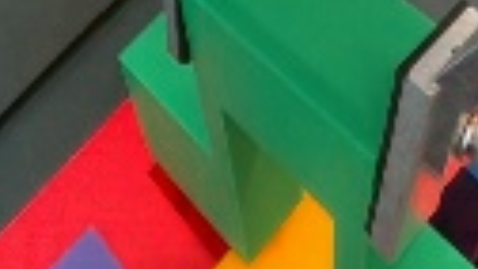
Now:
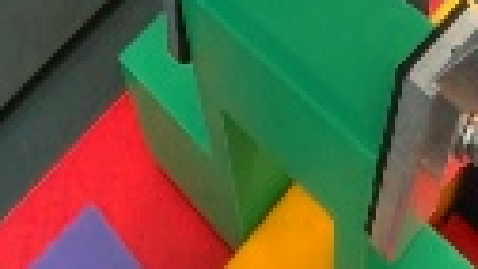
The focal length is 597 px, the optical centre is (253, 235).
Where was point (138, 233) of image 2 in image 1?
[131, 240]
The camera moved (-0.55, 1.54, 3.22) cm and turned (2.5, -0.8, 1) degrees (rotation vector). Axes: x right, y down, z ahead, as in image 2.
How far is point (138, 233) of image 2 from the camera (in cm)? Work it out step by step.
Same point in image 1: (131, 240)
Lens distortion: small
With the camera's turn undone = (131, 240) rotated by (-2.5, 0.8, -1) degrees = (140, 268)
Parallax in y = 268 - 233 = 35 px
Pixels from centre = 268 - 235 = 33 px
Depth = (focal length · move down - pixels from centre · move ahead) / parallax = (597 · 1.54 - 33 · 3.22) / 35 = (919.38 - 106.26) / 35 = 813.12 / 35 = 23.2 cm
